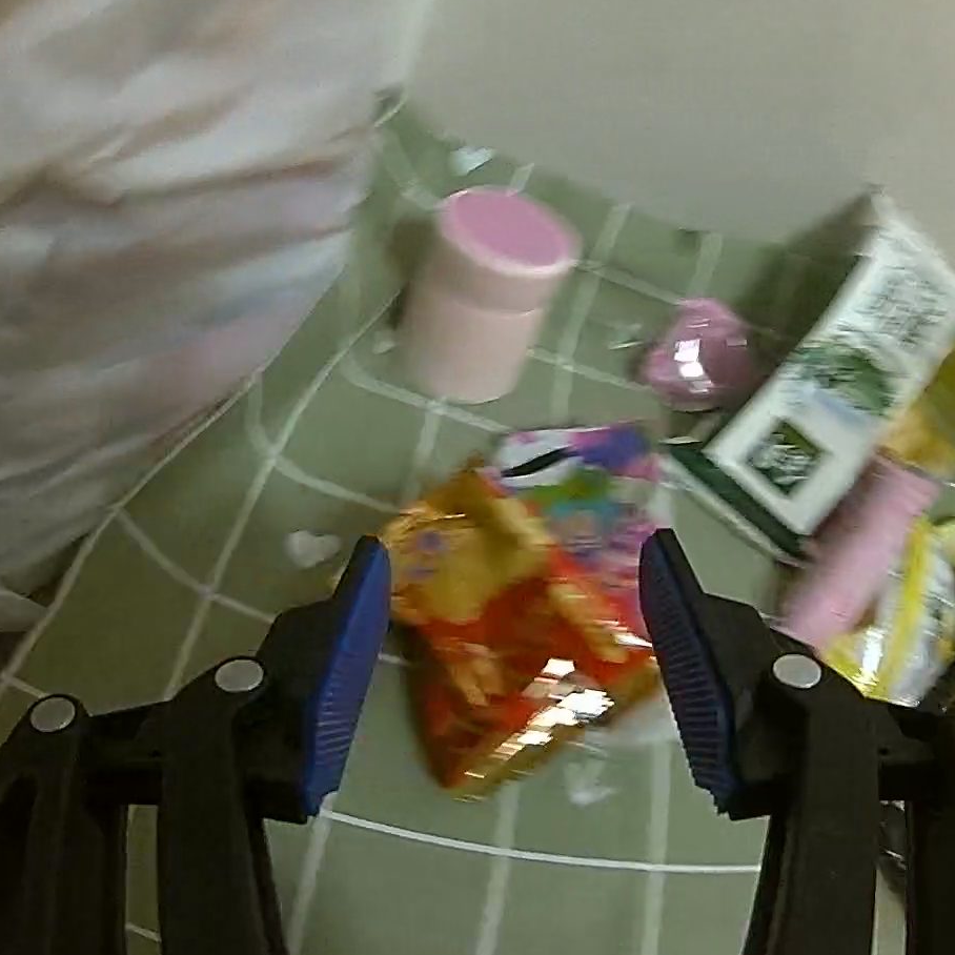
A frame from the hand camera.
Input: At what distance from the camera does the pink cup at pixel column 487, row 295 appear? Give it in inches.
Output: It's 8.3 inches away.
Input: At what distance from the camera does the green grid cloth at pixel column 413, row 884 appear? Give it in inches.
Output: It's 5.5 inches away.
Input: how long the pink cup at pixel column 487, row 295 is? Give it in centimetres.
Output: Around 8.4 centimetres long.
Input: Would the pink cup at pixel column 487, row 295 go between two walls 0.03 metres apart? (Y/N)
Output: N
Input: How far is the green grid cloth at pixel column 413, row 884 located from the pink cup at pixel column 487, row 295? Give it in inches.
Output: That's roughly 7.2 inches.
